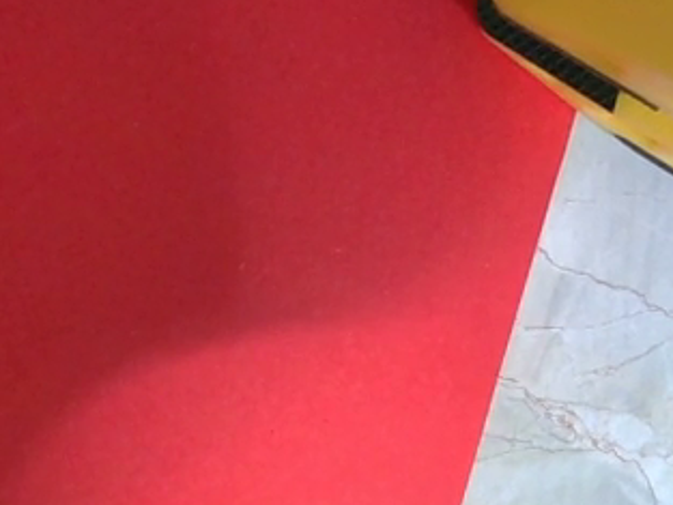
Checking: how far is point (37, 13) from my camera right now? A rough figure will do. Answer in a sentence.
The depth is 8 cm.

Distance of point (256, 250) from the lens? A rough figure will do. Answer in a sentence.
It's roughly 10 cm from the lens.

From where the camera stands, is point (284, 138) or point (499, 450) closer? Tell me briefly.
Looks like point (284, 138).

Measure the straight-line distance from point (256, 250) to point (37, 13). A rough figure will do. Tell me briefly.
4 cm or so.

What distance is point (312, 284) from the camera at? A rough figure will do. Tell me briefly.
Around 11 cm.

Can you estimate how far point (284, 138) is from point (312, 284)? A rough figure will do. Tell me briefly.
About 2 cm apart.

